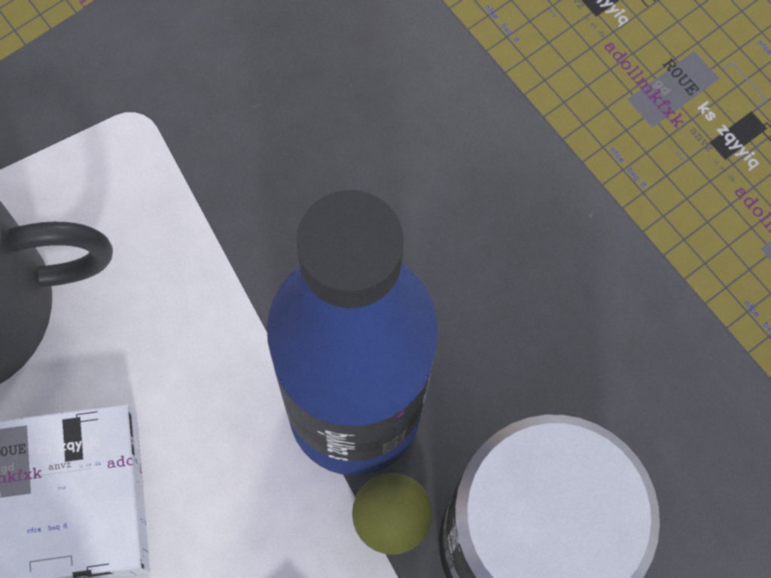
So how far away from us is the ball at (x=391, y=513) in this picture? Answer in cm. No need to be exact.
52

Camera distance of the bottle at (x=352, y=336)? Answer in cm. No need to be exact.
39

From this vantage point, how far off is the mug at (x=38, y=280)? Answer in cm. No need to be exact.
56

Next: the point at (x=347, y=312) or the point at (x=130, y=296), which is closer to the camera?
point at (x=347, y=312)

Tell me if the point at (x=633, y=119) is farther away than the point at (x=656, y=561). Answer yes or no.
Yes

